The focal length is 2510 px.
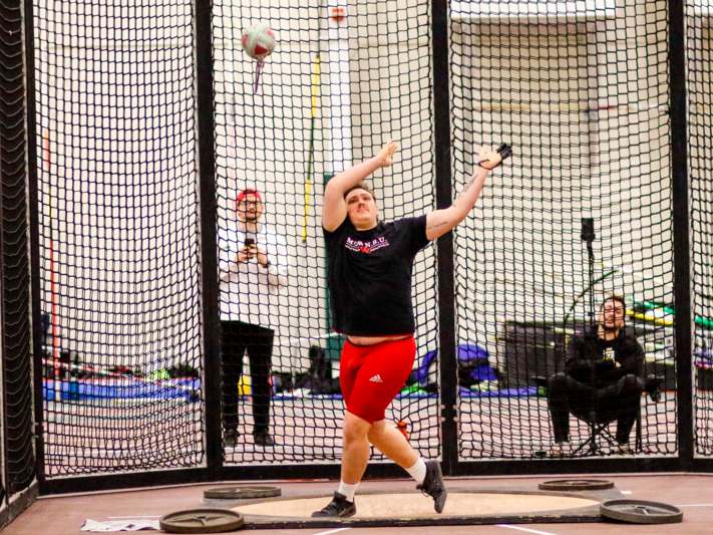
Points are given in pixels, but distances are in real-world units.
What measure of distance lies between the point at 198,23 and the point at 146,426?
3.25 metres

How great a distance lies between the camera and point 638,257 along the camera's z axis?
30.7 metres

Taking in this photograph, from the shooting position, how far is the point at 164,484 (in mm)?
15615

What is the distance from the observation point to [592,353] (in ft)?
58.0

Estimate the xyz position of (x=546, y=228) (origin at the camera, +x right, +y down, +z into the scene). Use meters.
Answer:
(2.25, -0.46, 29.88)

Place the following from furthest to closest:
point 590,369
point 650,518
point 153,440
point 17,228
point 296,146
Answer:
point 296,146
point 153,440
point 590,369
point 17,228
point 650,518

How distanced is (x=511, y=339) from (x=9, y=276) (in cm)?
1073

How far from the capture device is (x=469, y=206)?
12630 mm

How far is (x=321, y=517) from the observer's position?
12.6 m

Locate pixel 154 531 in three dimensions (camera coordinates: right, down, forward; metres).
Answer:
(-1.00, 1.31, 12.49)

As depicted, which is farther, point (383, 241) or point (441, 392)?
point (441, 392)

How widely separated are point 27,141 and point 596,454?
14.2 ft

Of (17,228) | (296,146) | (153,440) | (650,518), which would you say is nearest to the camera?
(650,518)

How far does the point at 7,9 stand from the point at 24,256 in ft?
4.74

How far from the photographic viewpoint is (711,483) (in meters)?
15.3

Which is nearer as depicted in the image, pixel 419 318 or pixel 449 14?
pixel 449 14

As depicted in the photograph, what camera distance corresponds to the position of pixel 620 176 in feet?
95.3

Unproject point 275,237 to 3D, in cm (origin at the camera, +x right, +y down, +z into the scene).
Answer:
(-57, -21, 1774)

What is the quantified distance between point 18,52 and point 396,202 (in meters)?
13.4

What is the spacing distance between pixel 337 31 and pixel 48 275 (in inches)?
152

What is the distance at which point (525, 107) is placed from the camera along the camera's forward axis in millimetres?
30412

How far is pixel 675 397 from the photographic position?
16240 mm
